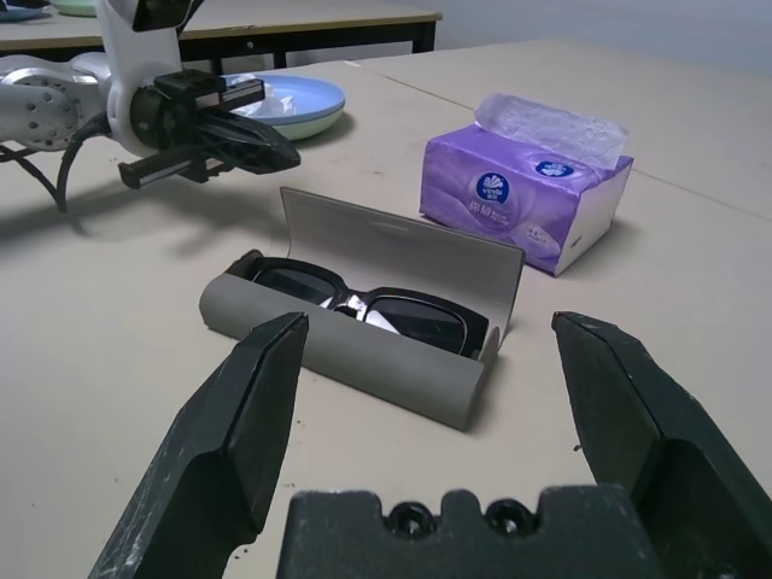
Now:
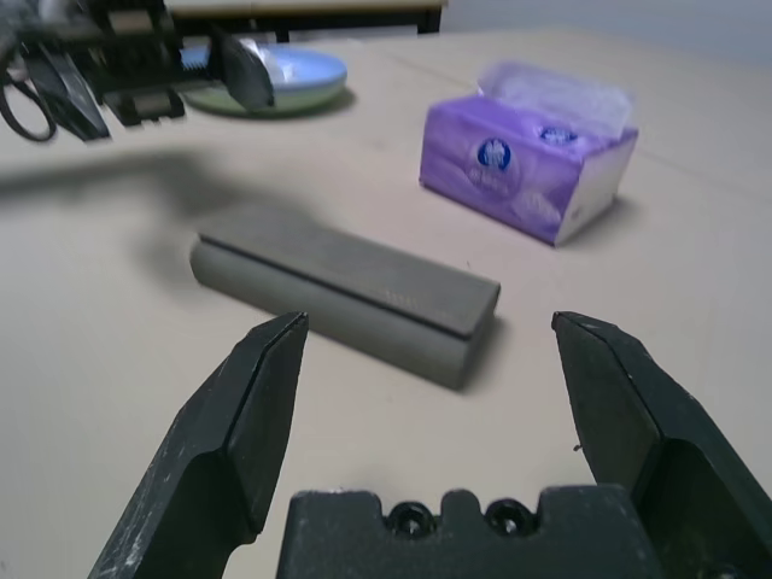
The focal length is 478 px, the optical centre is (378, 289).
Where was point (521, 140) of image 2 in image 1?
[519, 174]
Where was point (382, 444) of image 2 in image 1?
[393, 487]
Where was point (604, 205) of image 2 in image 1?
[602, 231]
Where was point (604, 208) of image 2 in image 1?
[602, 233]
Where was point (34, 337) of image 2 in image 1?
[51, 385]
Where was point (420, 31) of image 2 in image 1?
[415, 49]
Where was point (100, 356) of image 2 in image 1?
[116, 404]
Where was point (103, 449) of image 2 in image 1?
[123, 500]
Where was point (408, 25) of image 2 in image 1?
[403, 42]
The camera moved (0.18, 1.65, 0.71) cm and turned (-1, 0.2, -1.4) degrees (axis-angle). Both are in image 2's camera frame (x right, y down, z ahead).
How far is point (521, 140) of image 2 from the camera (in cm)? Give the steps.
Match in image 1: (519, 174)
Lens distortion: small
With the camera's turn undone = (519, 174) rotated by (1, -0.2, 1.4) degrees = (521, 169)
Shift in y = 169 - 140 = 29 px
Pixels from centre = 169 - 289 = -120 px
Depth = (focal length × move down - pixels from centre × move ahead) / shift = (478 × 1.65 - (-120) × 0.71) / 29 = (788.7 - (-85.2)) / 29 = 873.9 / 29 = 30.1 cm
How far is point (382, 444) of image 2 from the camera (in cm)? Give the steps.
Match in image 1: (393, 487)
Lens distortion: small
With the camera's turn undone = (393, 487) rotated by (1, -0.2, 1.4) degrees = (387, 478)
Shift in y = 478 - 444 = 34 px
Pixels from centre = 478 - 289 = 189 px
Depth = (focal length × move down - pixels from centre × move ahead) / shift = (478 × 1.65 - 189 × 0.71) / 34 = (788.7 - 134.19) / 34 = 654.51 / 34 = 19.3 cm
